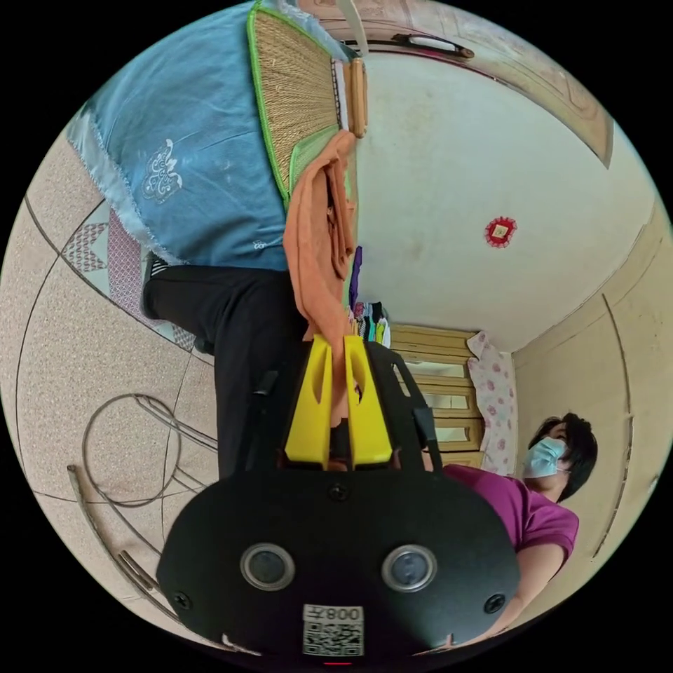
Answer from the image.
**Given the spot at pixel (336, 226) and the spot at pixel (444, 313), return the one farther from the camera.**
spot at pixel (444, 313)

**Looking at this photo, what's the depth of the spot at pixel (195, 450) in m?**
0.83

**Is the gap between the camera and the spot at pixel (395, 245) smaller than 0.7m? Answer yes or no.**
no

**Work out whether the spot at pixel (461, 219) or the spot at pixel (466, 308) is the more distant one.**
spot at pixel (466, 308)

